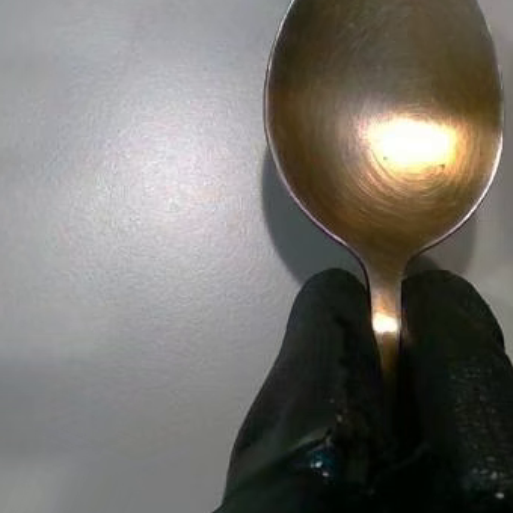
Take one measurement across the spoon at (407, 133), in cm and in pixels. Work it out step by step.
True span ≈ 4.3 cm
Edges: (292, 194), (501, 84)
Apparent span = √((501 − 292)² + (194 − 84)²) = 236 px
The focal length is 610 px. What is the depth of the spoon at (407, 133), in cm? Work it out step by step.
Depth = focal length × true span ÷ apparent span = 610 × 4.3 ÷ 236 = 11.1 cm
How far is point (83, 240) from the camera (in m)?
0.118
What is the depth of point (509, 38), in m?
0.136
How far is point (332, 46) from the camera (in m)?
0.109
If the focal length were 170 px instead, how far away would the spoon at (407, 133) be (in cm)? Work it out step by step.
Depth = focal length × true span ÷ apparent span = 170 × 4.3 ÷ 236 = 3.1 cm
